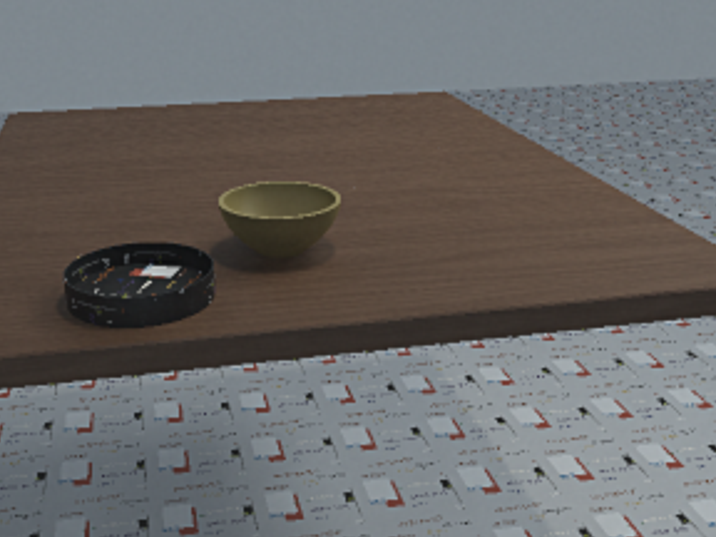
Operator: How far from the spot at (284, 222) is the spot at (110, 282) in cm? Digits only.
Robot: 16.8
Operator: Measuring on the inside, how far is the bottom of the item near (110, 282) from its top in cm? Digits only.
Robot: 2.1
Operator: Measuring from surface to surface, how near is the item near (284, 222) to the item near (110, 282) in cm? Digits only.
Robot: 4.5
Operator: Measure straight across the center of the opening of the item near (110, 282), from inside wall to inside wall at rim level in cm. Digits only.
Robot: 12.8
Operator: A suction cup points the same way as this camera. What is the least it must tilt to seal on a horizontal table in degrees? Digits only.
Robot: 68
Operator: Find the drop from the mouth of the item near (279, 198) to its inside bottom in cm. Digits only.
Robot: 4.6
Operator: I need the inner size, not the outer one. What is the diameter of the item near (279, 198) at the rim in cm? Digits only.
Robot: 11.2
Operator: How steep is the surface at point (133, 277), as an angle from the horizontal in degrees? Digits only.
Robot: 1
